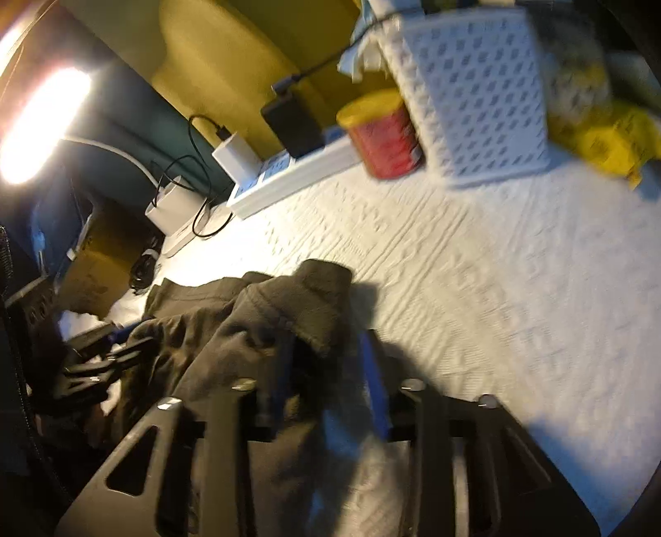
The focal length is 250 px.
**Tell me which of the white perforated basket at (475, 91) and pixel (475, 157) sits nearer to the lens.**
white perforated basket at (475, 91)

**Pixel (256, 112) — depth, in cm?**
23.8

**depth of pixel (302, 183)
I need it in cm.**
25.1

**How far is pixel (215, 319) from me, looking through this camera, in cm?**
17.5

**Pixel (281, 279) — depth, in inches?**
5.3

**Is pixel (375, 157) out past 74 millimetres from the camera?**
yes

